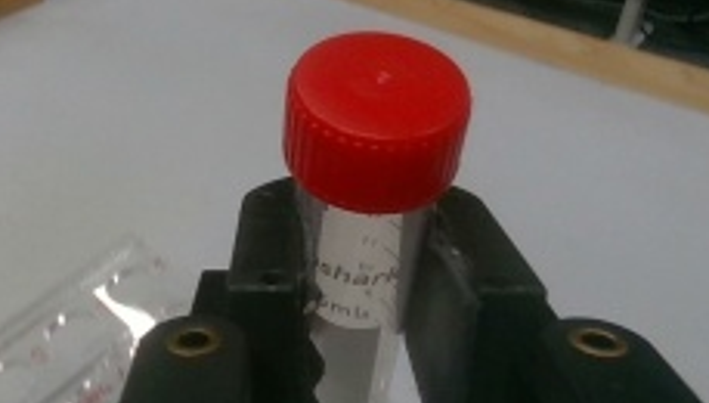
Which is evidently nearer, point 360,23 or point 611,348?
point 611,348

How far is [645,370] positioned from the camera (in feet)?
0.217

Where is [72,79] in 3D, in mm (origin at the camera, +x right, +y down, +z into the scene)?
(-191, -83, 439)

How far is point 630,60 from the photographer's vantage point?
1.714 ft

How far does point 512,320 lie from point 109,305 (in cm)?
16.4

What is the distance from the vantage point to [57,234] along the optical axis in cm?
32.7

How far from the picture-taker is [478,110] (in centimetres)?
42.8

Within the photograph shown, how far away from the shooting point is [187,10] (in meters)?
0.520

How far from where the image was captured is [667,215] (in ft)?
1.183

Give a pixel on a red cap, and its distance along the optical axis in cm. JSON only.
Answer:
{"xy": [376, 119], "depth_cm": 6.3}

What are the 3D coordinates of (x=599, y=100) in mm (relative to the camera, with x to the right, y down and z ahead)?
(153, -64, 441)

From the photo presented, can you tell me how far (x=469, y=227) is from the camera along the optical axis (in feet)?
0.268

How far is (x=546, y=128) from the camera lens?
41.5 centimetres

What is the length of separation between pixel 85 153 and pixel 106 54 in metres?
0.118

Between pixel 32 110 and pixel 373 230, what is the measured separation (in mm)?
401

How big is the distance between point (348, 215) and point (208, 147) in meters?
0.331

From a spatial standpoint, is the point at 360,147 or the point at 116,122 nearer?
the point at 360,147

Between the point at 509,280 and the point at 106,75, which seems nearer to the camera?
the point at 509,280
